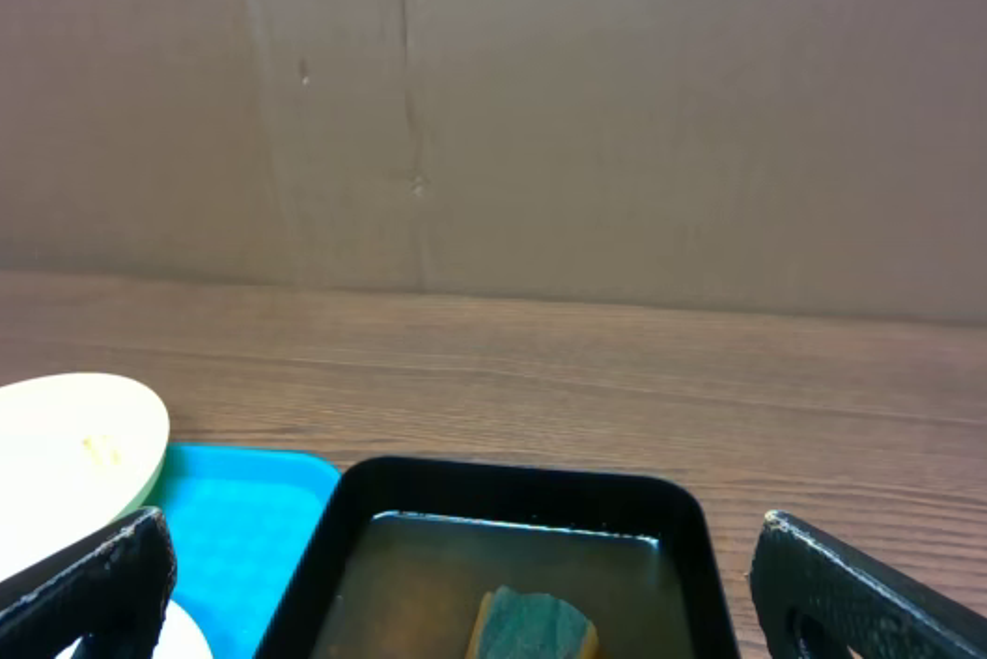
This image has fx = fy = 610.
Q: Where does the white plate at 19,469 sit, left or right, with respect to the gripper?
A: Left
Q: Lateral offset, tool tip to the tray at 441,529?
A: 11 mm left
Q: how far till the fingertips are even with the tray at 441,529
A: About 190 mm
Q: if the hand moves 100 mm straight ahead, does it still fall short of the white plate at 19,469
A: Yes
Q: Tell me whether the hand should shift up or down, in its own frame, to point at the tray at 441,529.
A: Down
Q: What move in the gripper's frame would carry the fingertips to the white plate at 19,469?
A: 280 mm left, 172 mm down, 232 mm forward
